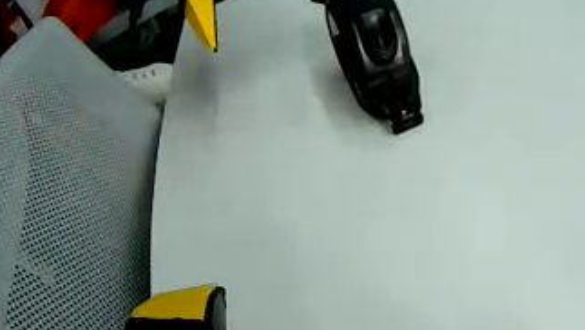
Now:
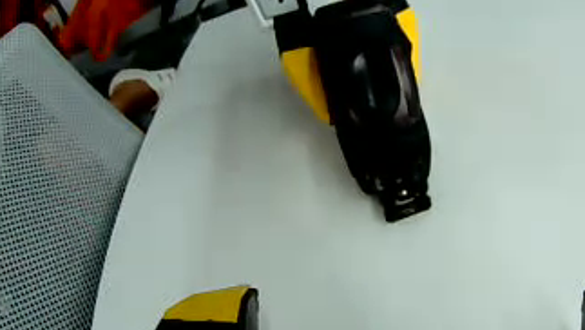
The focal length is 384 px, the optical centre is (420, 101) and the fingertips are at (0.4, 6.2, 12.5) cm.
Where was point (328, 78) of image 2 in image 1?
[339, 37]
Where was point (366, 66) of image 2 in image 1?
[377, 20]
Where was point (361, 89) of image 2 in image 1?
[373, 38]
